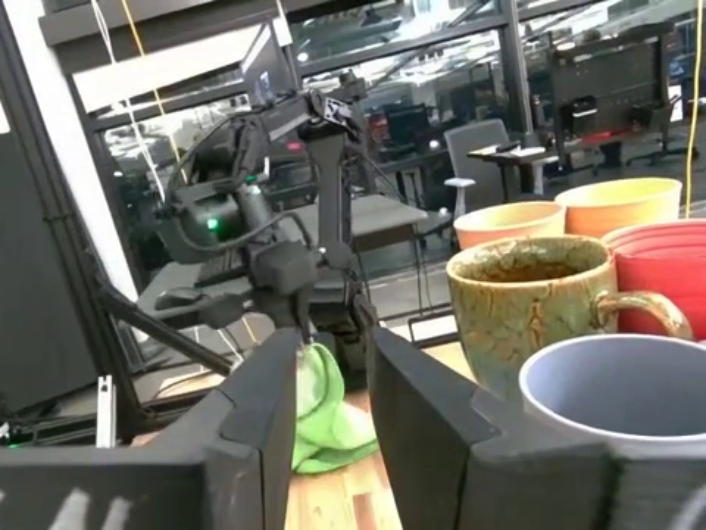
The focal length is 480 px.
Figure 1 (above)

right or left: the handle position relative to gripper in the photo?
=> Right
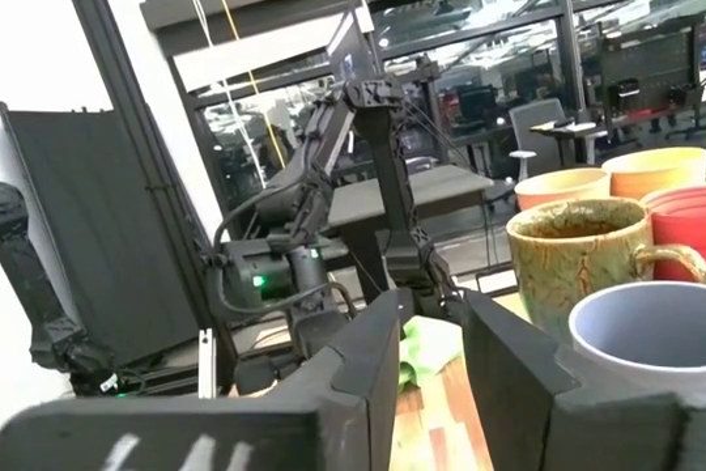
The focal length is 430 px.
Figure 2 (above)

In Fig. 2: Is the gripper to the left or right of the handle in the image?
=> Left
